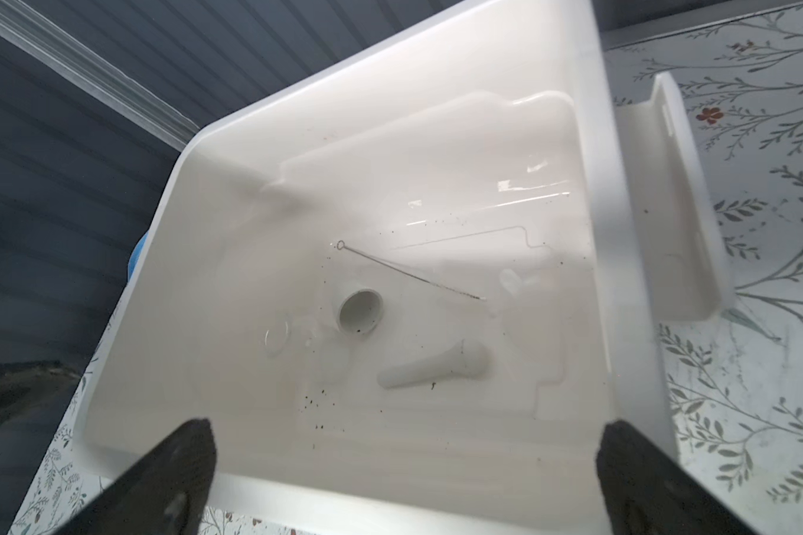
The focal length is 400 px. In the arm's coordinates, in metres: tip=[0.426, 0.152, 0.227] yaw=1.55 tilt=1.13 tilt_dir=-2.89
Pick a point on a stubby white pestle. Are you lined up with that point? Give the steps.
Stubby white pestle: pixel (464, 359)
Where the gripper would land if it went straight down: (570, 475)
Gap right in the picture ≈ -0.065 m
Gap up in the picture ≈ 0.075 m
Picture right, in the arm's axes = (cos(yaw), sin(yaw)) = (cos(1.55), sin(1.55)) = (0.021, 1.000)
Picture up, in the arm's axes = (-sin(yaw), cos(yaw)) = (-1.000, 0.021)
Move = gap right * picture right + gap up * picture up = -0.065 * (0.021, 1.000) + 0.075 * (-1.000, 0.021) = (-0.076, -0.063) m
Target = tip + move = (0.426, 0.152) + (-0.076, -0.063) = (0.350, 0.089) m
Distance to move = sqrt((-0.076)^2 + (-0.063)^2) = 0.099 m
Lined up (within 0.02 m)? 0.099 >= 0.02, so no
